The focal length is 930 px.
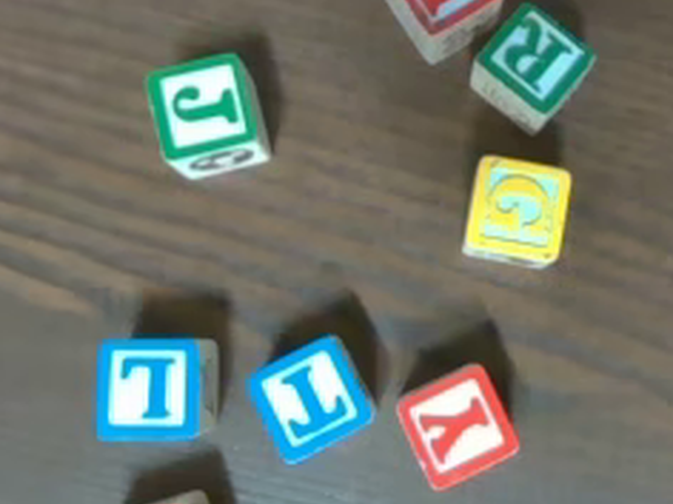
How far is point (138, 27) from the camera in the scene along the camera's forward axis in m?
0.337

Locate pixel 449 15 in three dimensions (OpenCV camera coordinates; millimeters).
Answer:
(37, -76, 297)

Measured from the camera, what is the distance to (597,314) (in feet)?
1.026

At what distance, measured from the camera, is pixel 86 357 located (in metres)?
0.327

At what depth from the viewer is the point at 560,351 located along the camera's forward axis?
0.313m

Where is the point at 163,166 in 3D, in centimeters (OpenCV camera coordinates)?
(-5.7, -2.9, 33.1)

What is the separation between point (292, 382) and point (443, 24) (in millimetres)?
123

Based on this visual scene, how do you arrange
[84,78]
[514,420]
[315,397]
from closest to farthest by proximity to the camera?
[315,397], [514,420], [84,78]

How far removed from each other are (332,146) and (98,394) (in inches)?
4.36

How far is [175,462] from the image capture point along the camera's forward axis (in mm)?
321

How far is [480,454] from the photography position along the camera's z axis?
0.927 feet

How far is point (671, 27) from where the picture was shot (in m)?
0.320

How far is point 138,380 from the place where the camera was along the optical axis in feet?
0.963

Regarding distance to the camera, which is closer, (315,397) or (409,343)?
(315,397)

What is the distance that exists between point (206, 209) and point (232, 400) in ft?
0.215

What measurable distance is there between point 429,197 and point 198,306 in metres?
0.087

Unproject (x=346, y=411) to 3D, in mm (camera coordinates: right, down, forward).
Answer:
(4, 49, 287)

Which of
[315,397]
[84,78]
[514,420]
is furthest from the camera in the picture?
[84,78]

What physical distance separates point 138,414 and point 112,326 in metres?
0.045

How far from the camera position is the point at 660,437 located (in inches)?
12.07

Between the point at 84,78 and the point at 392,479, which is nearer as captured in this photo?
the point at 392,479

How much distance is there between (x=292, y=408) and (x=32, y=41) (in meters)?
0.159
